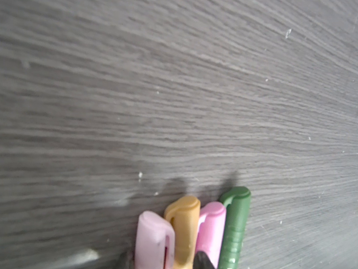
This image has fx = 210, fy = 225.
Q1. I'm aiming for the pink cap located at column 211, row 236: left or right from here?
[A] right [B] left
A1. A

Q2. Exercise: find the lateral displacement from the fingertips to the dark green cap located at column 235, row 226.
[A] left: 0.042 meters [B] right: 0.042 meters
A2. B

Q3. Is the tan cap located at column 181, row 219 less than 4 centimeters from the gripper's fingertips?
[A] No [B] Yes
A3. B

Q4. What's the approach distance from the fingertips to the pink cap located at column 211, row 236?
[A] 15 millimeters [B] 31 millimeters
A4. A

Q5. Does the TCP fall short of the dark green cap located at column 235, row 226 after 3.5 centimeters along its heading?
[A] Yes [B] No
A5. B

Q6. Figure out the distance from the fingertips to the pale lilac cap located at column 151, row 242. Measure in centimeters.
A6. 1.5 centimeters.

